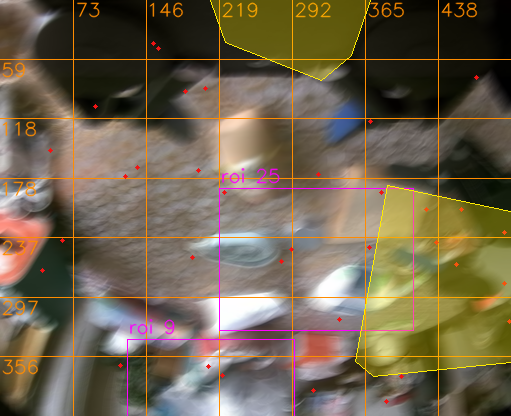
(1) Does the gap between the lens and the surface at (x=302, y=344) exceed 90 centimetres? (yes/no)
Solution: no
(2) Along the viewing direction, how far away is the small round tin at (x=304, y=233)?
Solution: about 24.7 centimetres
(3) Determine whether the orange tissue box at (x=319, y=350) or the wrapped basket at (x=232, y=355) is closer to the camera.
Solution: the wrapped basket
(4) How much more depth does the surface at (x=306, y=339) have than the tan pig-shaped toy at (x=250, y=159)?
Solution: about 26.5 centimetres
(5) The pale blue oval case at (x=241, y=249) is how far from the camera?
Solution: about 26.2 centimetres
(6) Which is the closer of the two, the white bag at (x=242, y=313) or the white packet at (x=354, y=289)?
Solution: the white packet
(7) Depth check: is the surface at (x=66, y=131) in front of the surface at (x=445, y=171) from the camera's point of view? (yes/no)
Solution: no
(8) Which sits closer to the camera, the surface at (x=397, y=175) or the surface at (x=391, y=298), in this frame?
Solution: the surface at (x=397, y=175)
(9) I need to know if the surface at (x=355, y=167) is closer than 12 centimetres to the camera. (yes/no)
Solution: no
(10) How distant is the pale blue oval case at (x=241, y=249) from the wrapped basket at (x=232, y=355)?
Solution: about 21.4 centimetres
